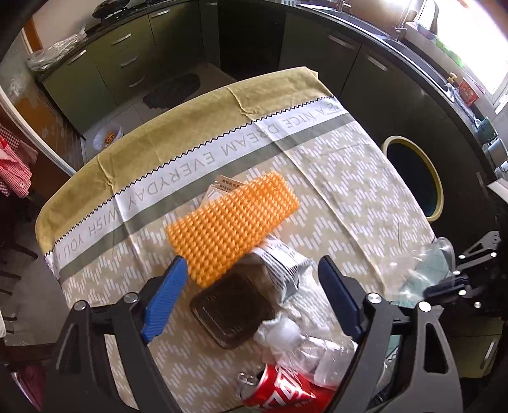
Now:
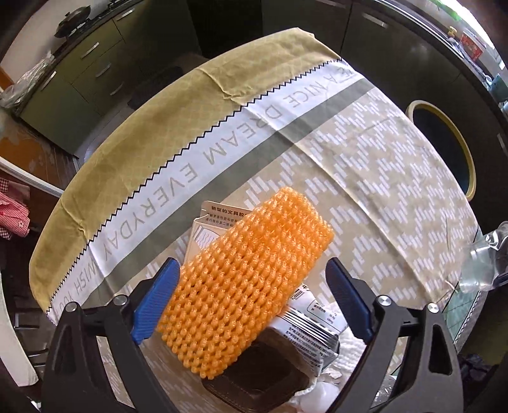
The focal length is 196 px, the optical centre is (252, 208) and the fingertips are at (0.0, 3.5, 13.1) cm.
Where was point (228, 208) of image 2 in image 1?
[233, 182]
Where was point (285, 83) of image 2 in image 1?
[286, 109]
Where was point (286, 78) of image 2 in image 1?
[287, 106]
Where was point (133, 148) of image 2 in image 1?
[169, 133]
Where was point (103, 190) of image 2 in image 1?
[137, 157]
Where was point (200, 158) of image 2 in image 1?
[218, 149]
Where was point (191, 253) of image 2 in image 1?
[204, 205]
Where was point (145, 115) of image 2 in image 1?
[183, 112]
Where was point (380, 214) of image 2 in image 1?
[338, 206]
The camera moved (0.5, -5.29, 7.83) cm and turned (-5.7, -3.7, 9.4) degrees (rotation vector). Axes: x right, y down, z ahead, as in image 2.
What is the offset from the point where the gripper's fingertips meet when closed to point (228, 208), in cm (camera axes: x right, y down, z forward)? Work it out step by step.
Match in image 1: (233, 182)
Lens distortion: small
Without the rotation = (233, 182) rotated by (5.7, 3.7, -9.4) degrees = (240, 165)
Shift in y = 165 − 208 = -43 px
Pixels from centre = 165 − 208 = -43 px
Depth = (focal length × move down − pixels from centre × move ahead) / shift = (196 × (-5.29) − (-43) × 7.83) / (-43) = (-1036.84 − (-336.69)) / (-43) = -700.15 / (-43) = 16.3 cm
Right of the camera = (x − centre x) × depth / focal length = (228 − 252) × 16.3 / 196 = -2.0 cm
Down from the camera = (y − centre y) × depth / focal length = (208 − 208) × 16.3 / 196 = 0.0 cm
Offset = (right, down, depth) − fingertips = (-2.0, 0.0, 16.3) − (0.0, 3.5, 13.1) = (-2.0, -3.5, 3.2) cm
Between the fingers? no
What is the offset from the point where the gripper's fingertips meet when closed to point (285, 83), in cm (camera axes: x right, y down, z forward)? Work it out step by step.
Match in image 1: (286, 109)
Lens distortion: too large to triangulate
Estimated depth ≈ 20.3 cm
Right of the camera ≈ 4.2 cm
Down from the camera ≈ -15.4 cm
Offset = (right, down, depth) − fingertips = (4.2, -15.4, 20.3) − (0.0, 3.5, 13.1) = (4.2, -18.9, 7.2) cm
Between the fingers? no
